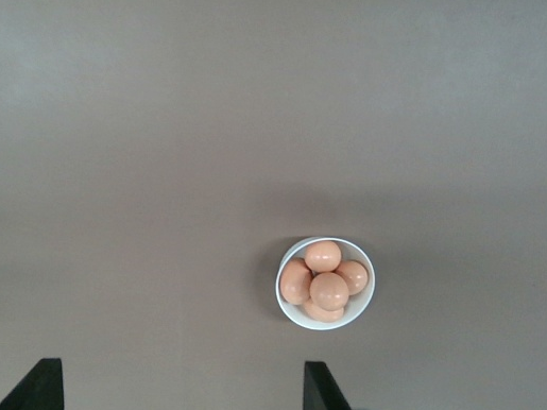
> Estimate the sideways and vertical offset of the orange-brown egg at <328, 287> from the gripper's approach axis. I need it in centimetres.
14.1 cm right, 4.9 cm down.
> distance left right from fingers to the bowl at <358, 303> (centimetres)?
19.0 cm right.
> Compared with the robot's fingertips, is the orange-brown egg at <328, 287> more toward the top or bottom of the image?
Top.
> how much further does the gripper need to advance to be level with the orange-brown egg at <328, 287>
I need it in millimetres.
Roughly 289 mm.
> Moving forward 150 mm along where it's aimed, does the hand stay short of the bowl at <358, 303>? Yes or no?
Yes.
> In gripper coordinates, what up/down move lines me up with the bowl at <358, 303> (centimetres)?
8.0 cm down.
